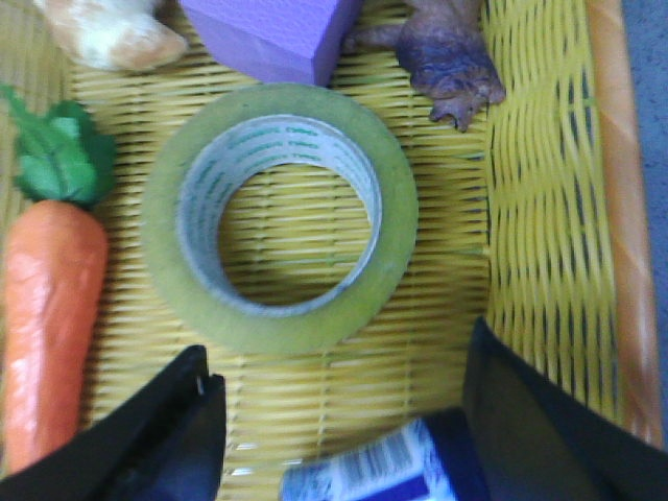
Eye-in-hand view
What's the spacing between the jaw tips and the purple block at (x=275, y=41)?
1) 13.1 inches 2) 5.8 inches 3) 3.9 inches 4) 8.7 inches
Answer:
2
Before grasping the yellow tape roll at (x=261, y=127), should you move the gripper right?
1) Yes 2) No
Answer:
2
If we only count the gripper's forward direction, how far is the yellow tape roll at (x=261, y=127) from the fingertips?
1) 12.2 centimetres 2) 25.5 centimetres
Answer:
1
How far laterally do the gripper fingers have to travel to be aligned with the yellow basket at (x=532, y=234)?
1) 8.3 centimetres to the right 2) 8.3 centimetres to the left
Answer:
1
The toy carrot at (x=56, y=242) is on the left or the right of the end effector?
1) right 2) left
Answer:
2
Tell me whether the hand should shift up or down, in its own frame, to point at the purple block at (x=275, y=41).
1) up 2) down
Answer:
1
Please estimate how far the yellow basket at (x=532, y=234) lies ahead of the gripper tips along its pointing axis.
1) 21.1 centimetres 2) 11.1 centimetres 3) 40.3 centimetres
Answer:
2
